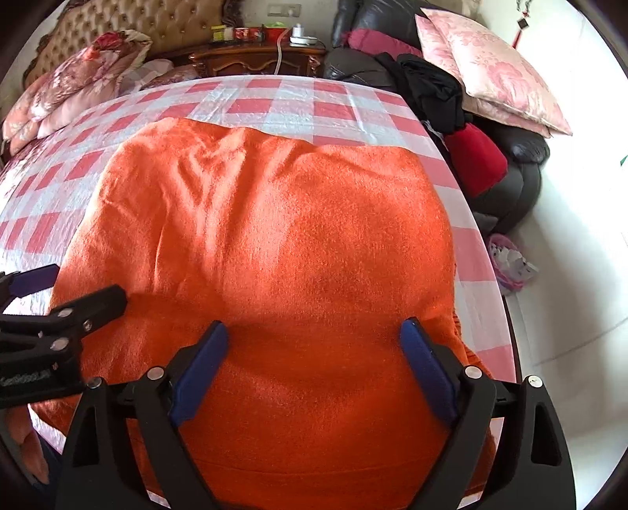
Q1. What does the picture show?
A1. It shows black gripper jaws with dark blue pads over an orange cloth on a checked tablecloth in a furnished room.

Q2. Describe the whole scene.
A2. An orange cloth is spread on a table with a red and white checked cover, with black gripper parts in the foreground. Behind it are a tufted piece of furniture with a carved wooden frame, a small wooden stand holding various items, and a black sofa with pink pillows. A pale, shiny floor is visible on the right.

Q3. What's the distance to the wooden nightstand @ (258, 59) from the camera position?
A3. Roughly 70.2cm

Q4. From the camera, how far is point (489, 291)?
A4. Roughly 16.1cm

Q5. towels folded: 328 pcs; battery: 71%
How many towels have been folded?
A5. 328 pcs

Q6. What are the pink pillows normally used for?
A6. They are normally used to support the head or back when resting.

Q7. Is point (397, 113) or is point (148, 354) the farther one from the camera?
A7. Point (397, 113)

Q8. Who's farther from the camera here, the dark sofa @ (510, 156) or point (237, 287)?
A8. The dark sofa @ (510, 156)

